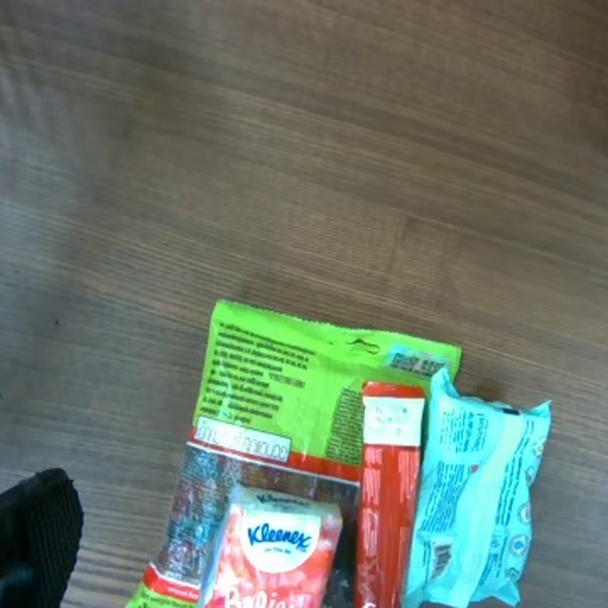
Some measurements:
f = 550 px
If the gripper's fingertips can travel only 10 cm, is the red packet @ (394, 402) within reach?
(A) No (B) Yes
(A)
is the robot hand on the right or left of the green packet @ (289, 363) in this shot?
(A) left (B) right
(B)
